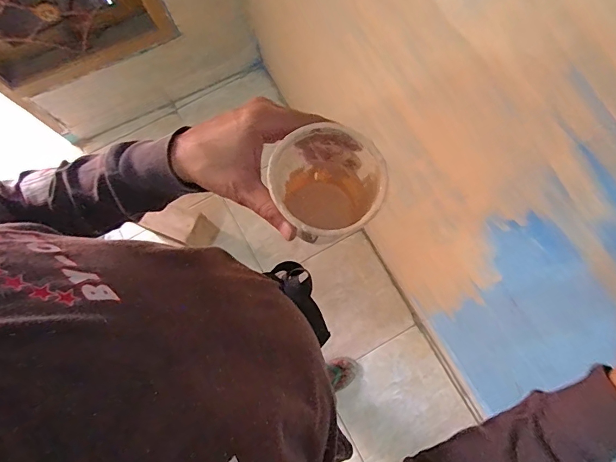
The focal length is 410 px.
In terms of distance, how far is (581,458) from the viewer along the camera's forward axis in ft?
0.924

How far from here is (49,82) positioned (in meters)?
1.372

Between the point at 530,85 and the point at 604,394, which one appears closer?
the point at 604,394

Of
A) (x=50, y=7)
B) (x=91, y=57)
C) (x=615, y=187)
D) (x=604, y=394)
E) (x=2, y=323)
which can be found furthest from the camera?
(x=91, y=57)

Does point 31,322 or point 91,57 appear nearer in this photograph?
point 31,322

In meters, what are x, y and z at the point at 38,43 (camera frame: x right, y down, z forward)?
(-0.808, -0.565, 1.276)

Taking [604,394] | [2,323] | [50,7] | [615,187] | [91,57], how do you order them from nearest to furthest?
[2,323] < [604,394] < [615,187] < [50,7] < [91,57]

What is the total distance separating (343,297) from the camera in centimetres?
144.4

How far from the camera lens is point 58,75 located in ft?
4.471

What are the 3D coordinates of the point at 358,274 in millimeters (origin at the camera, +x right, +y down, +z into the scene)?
(180, 155, 1439)

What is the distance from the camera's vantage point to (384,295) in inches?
55.65

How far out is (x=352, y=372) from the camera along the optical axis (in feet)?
4.513

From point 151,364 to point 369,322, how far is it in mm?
1230

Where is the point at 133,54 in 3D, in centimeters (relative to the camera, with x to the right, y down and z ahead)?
(-57.1, -58.2, 137.6)

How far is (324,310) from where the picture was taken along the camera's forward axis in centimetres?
144.3

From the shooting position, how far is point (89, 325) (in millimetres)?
237

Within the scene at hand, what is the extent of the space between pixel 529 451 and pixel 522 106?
1.173 feet

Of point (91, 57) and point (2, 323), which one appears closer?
point (2, 323)

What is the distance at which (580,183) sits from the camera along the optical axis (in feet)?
1.406

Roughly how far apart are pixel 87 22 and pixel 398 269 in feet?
4.069

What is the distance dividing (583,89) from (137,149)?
409 millimetres

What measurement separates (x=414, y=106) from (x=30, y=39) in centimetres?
120.4

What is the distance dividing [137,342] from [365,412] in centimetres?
131.0
